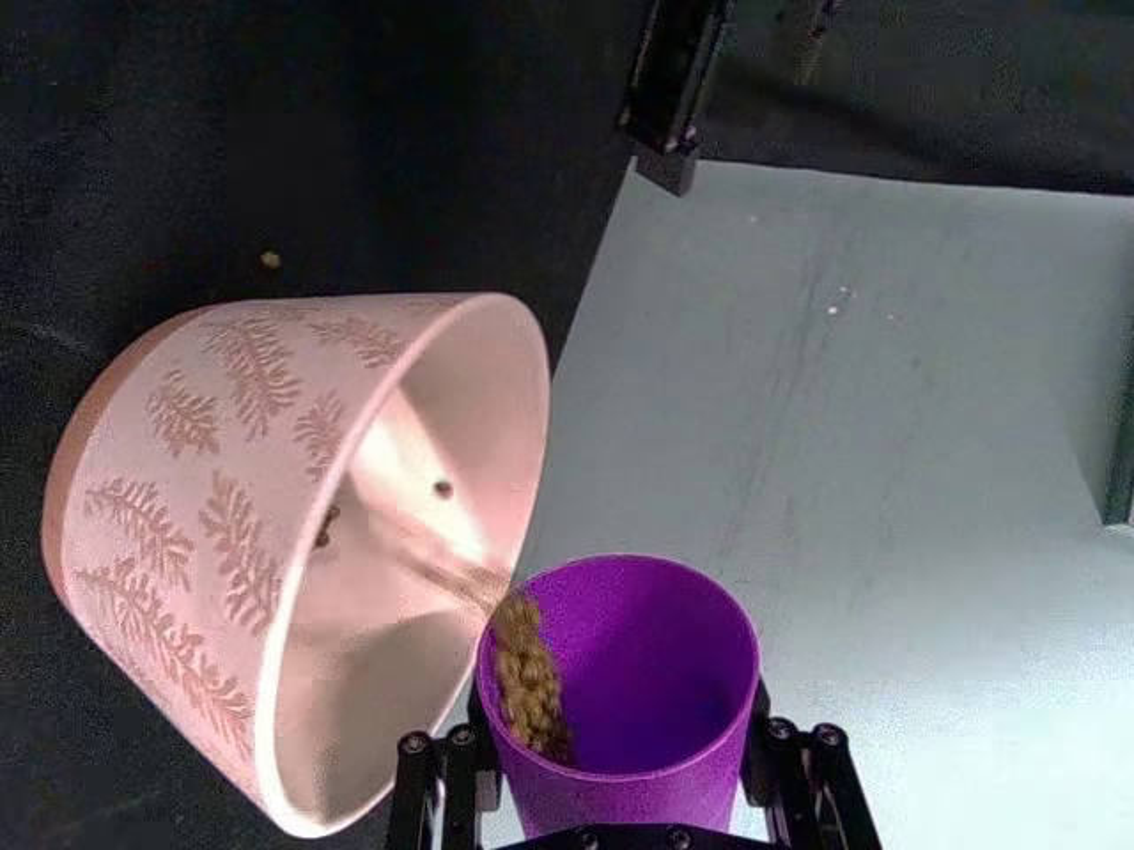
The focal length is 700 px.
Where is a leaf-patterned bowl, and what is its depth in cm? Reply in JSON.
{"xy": [215, 533], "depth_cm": 12.2}
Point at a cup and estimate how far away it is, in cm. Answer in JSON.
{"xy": [647, 680], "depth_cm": 16.4}
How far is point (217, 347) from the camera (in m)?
0.15
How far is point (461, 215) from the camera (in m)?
0.30
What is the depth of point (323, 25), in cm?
19.4
